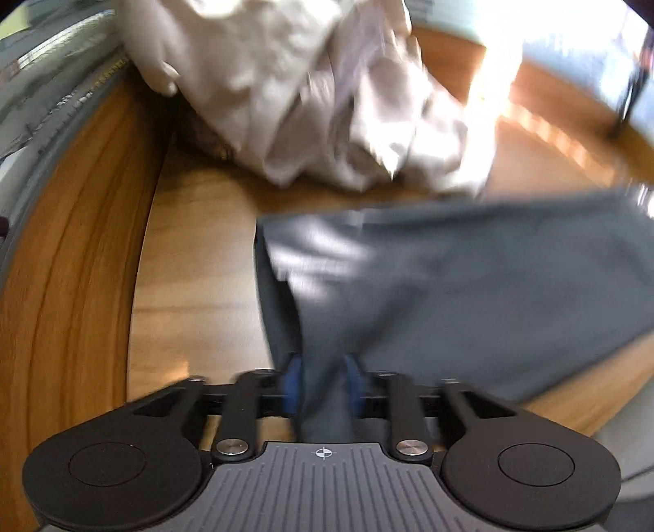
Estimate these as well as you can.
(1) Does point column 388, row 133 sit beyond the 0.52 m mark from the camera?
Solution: No.
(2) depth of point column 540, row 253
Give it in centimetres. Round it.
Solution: 26 cm.
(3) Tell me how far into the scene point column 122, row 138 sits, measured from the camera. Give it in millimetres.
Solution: 187 mm.
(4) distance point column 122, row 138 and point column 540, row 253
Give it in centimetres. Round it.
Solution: 39 cm.
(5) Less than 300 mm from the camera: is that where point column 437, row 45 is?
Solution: No.
